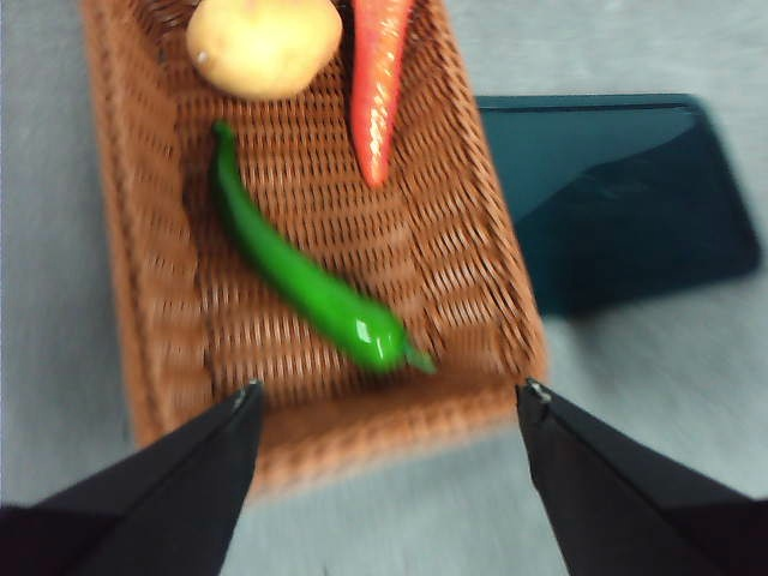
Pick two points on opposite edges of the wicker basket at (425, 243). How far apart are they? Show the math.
Physical size: about 19.7 cm
Edges: (111, 253), (504, 208)
Size in pixels = sqrt((504 - 111)^2 + (253 - 208)^2) = 396 px
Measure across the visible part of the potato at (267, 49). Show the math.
Physical size: about 8.0 cm
Edges: (187, 49), (336, 49)
Size in pixels = 336 - 187 = 149 px
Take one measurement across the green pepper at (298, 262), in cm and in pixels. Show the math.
Physical size: about 14.6 cm
Edges: (212, 164), (392, 369)
Size in pixels = sqrt((392 - 212)^2 + (369 - 164)^2) = 273 px
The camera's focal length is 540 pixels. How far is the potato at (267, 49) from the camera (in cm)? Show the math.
Depth = focal length * physical size / size in pixels = 540 * 8.0 / 149 = 29.0 cm
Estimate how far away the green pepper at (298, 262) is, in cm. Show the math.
Depth = focal length * physical size / size in pixels = 540 * 14.6 / 273 = 28.9 cm
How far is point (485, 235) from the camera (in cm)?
30.2
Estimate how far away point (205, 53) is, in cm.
28.2
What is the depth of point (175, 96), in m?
0.312
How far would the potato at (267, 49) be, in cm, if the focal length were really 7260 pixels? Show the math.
Depth = focal length * physical size / size in pixels = 7260 * 8.0 / 149 = 389.8 cm
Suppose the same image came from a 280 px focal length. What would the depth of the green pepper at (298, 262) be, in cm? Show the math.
Depth = focal length * physical size / size in pixels = 280 * 14.6 / 273 = 15.0 cm
